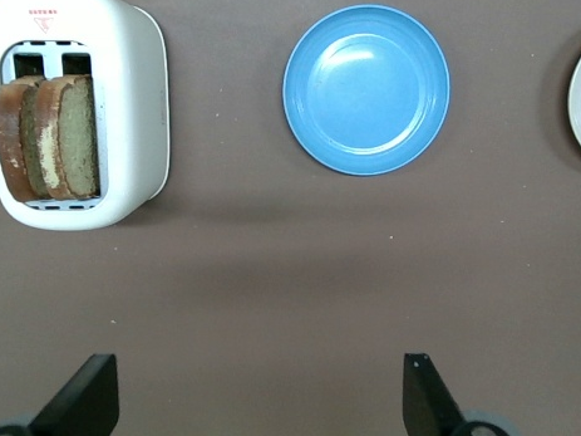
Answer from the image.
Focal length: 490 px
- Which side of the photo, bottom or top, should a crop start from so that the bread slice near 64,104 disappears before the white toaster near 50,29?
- bottom
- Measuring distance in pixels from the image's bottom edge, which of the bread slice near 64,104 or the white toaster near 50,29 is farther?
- the white toaster
